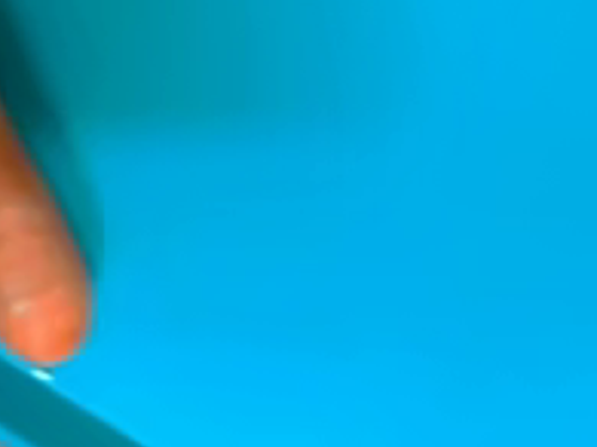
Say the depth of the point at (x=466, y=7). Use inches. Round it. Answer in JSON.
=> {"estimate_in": 10}
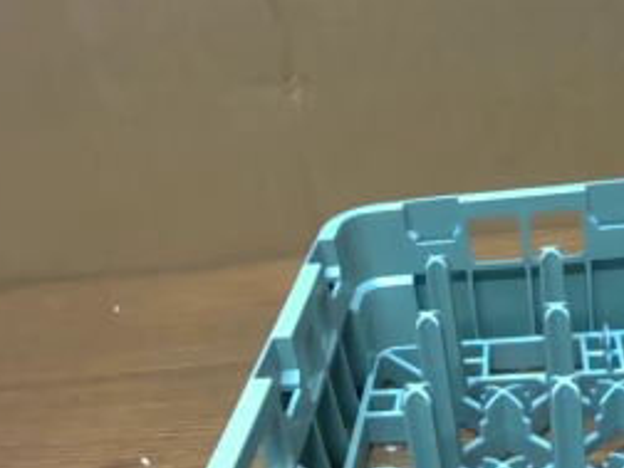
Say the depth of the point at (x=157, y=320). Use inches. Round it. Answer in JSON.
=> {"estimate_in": 23}
